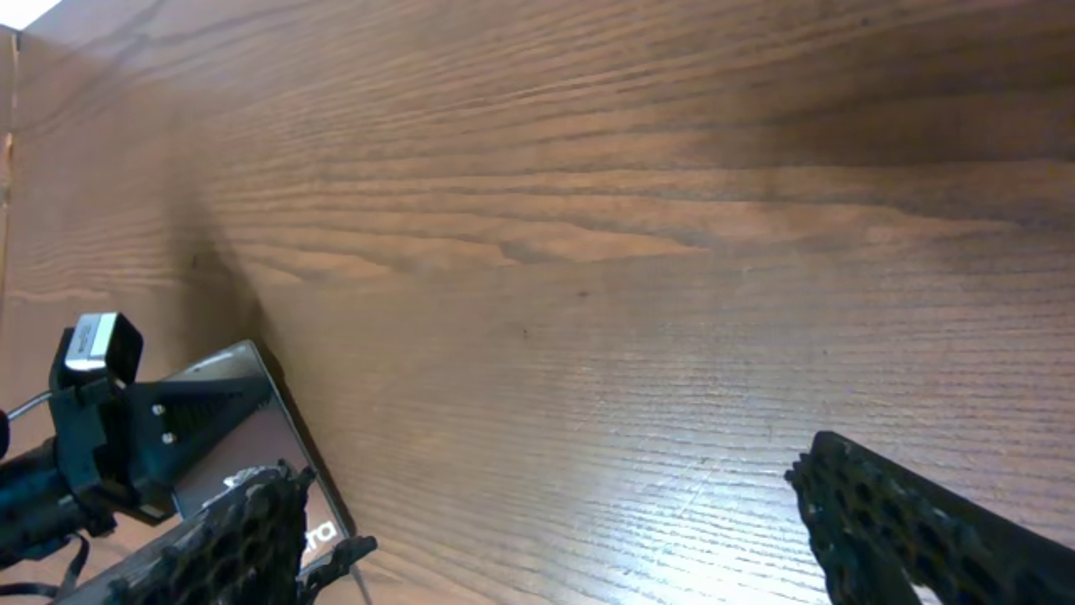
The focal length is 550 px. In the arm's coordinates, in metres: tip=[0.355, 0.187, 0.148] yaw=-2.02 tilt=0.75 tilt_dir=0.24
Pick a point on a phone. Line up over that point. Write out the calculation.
Phone: at (266, 444)
Spot straight below the gripper: (723, 424)
Gap right in the image: about -0.289 m
Gap up in the image: about -0.027 m
Image right, in the arm's axes = (cos(yaw), sin(yaw)) = (cos(-2.02), sin(-2.02)) = (-0.434, -0.901)
Image up, in the arm's axes = (-sin(yaw), cos(yaw)) = (0.901, -0.434)
Move = gap right * image right + gap up * image up = -0.289 * (-0.434, -0.901) + (-0.027) * (0.901, -0.434) = (0.101, 0.272) m
New position = tip + move = (0.355, 0.187) + (0.101, 0.272) = (0.456, 0.459) m
Length of the move = sqrt(0.101^2 + 0.272^2) = 0.290 m
Lined up already (within 0.02 m)? 0.290 >= 0.02, so no
